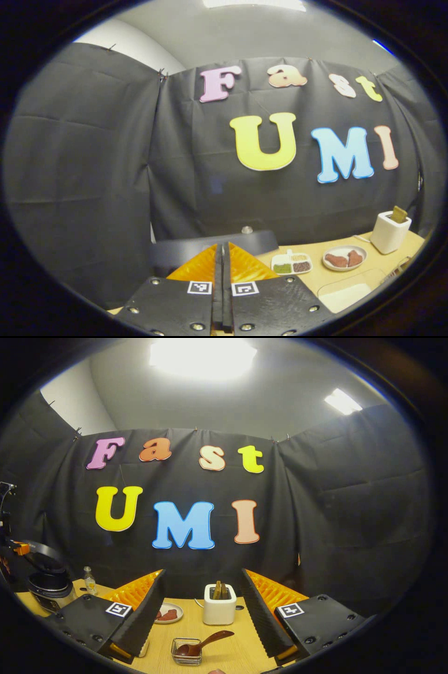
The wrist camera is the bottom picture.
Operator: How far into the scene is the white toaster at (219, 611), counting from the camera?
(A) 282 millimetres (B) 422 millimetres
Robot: B
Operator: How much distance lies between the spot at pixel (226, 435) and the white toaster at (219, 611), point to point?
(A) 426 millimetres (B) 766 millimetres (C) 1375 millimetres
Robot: C
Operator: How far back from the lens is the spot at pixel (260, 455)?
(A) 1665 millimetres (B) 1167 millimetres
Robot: B
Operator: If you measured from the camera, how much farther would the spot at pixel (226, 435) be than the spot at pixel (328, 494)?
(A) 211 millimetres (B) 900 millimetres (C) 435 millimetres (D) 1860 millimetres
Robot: C
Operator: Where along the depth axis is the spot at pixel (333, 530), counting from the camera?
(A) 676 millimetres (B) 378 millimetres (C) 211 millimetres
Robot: A
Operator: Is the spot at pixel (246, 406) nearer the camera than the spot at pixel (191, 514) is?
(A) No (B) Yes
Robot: A
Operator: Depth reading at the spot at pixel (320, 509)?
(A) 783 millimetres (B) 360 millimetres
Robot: A
